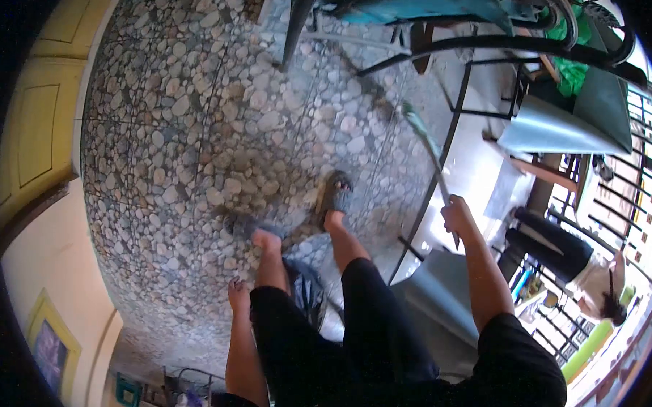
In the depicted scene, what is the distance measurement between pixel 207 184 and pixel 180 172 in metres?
0.15

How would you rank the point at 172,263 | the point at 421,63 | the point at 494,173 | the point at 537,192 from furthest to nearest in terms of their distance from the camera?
the point at 537,192, the point at 494,173, the point at 172,263, the point at 421,63

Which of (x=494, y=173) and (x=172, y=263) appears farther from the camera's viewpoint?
(x=494, y=173)

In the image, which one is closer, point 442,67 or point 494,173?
point 442,67

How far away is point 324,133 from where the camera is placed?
0.93 m

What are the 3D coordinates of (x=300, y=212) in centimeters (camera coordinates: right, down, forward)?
(-11.9, 4.1, 104.5)

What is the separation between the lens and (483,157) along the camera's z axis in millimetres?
1233

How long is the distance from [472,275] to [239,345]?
0.53 meters

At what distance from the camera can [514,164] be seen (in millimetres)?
1263

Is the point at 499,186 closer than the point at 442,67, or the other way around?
the point at 442,67

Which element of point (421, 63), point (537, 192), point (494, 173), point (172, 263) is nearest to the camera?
point (421, 63)

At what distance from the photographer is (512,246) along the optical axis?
166.3 centimetres

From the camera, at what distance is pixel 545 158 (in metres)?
1.39

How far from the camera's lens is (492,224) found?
5.078 ft

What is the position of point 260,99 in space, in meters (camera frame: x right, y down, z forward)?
(-0.272, -0.425, 0.820)

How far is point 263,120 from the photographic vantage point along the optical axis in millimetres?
851

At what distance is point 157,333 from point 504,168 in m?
3.20

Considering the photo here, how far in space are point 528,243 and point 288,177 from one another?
7.955 ft

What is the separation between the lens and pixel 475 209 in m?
1.41

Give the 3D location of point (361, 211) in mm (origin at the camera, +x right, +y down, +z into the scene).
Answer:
(180, 39, 1124)

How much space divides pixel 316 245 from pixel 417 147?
0.74 m

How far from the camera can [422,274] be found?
837mm

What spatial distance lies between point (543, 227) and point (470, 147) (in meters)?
1.57
